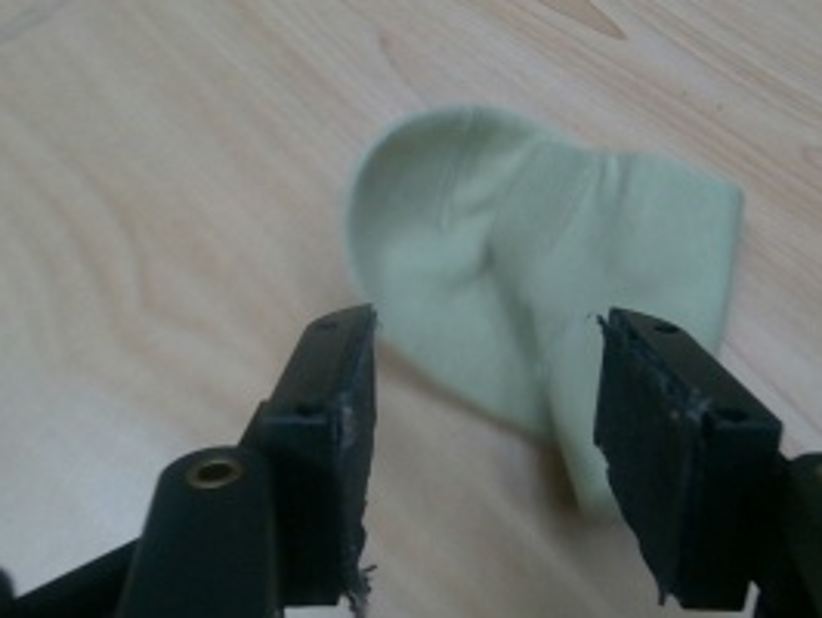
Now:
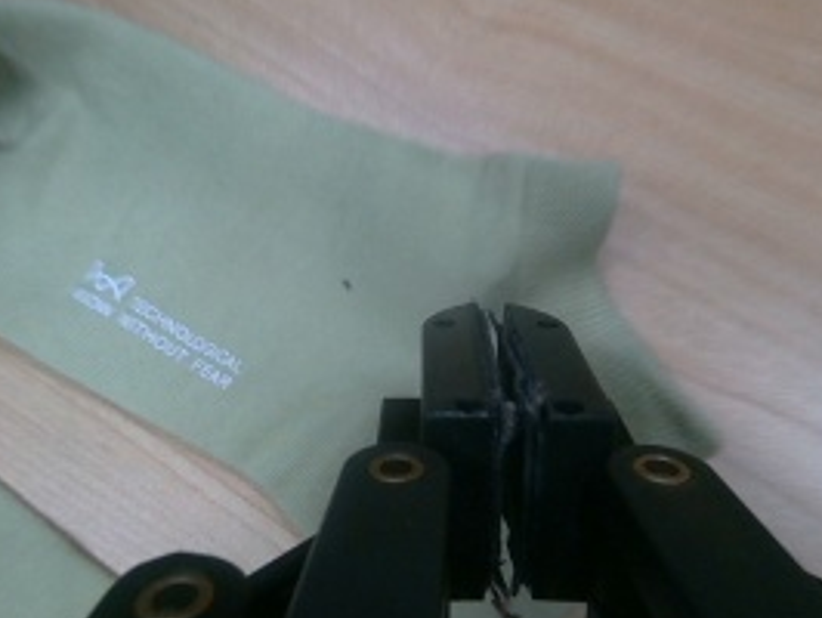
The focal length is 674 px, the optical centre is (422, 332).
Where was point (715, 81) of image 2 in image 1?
out of view
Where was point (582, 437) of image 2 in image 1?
on the gripper
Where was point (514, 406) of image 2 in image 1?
on the gripper
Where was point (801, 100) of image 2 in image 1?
out of view
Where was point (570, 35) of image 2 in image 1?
out of view
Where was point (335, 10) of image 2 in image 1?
out of view
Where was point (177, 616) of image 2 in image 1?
on the gripper
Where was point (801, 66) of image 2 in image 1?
out of view
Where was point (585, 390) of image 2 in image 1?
on the gripper
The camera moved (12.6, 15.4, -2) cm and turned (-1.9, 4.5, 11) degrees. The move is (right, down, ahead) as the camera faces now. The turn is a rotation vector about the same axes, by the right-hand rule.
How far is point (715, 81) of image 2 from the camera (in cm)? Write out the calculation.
In image 1: out of view, so can't triangulate
Depth ~ 15.6 cm
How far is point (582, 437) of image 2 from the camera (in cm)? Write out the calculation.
In image 1: it moves with the camera, so can't triangulate
Depth ~ 7.8 cm
